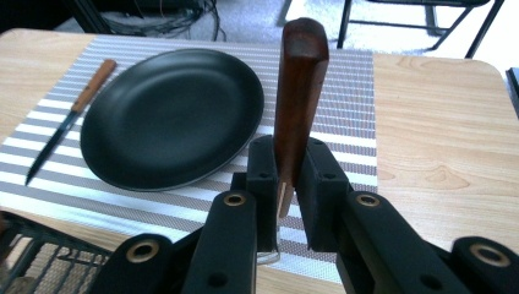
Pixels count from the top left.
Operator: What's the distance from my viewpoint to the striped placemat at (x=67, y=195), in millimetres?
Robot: Somewhere near 289 mm.
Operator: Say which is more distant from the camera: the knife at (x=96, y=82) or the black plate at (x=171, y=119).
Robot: The knife, by depth.
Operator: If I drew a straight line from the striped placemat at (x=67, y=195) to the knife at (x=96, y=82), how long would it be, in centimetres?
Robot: Approximately 17.2 cm.
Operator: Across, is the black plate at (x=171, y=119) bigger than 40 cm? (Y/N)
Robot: N
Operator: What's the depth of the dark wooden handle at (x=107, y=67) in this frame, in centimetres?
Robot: About 39.5 cm from the camera.
